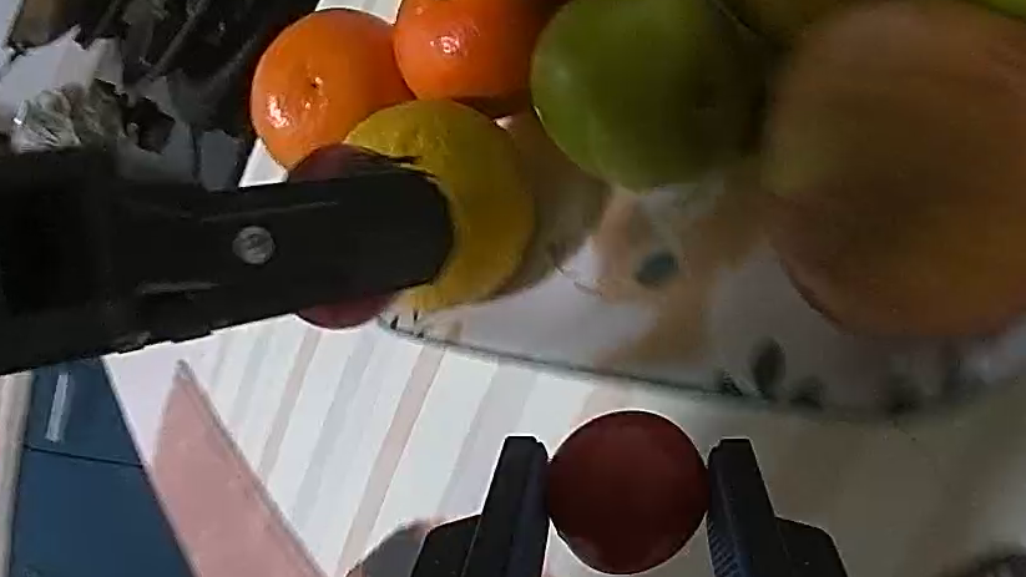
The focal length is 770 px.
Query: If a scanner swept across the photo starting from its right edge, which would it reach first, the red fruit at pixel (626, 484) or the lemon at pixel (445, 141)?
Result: the red fruit
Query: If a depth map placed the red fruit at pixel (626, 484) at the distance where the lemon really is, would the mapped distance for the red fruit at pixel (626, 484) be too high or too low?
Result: too high
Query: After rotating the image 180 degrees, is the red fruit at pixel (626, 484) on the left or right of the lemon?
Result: left
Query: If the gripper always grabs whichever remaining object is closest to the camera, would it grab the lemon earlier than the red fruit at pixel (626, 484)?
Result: no
